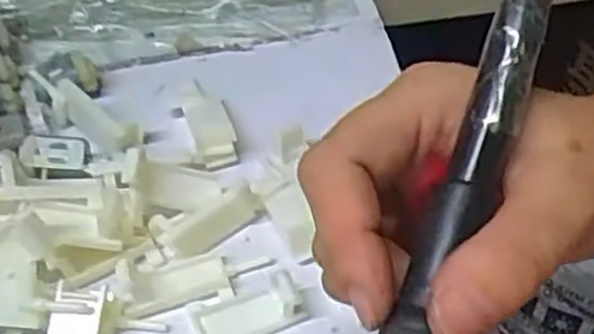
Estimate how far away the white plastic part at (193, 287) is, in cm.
30.6
